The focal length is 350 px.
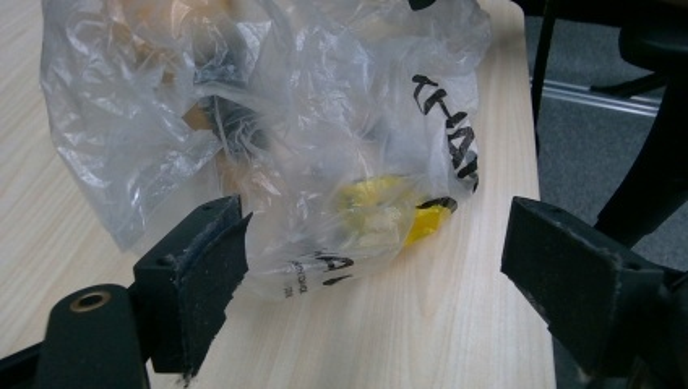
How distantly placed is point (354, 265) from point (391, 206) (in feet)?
0.135

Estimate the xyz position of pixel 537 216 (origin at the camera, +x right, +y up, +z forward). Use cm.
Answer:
(4.7, -0.5, 8.5)

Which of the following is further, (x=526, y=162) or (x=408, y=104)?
(x=526, y=162)

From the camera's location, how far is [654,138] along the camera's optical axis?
1.128 ft

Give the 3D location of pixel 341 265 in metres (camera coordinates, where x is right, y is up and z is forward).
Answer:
(-0.001, -0.031, 0.154)

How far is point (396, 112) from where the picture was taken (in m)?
0.226

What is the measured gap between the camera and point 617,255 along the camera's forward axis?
2.69 inches

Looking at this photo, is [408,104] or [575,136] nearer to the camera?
[408,104]

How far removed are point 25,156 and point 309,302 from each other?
0.801ft

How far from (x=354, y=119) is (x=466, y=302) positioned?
0.430ft

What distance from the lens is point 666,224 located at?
961mm

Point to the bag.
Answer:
(309, 146)

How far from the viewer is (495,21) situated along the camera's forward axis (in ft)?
1.181

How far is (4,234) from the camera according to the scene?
0.747 feet

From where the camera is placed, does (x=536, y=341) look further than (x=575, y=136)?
No

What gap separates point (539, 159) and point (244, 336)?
1.098 m

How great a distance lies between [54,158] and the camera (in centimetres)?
26.1

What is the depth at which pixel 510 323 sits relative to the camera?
0.656 ft
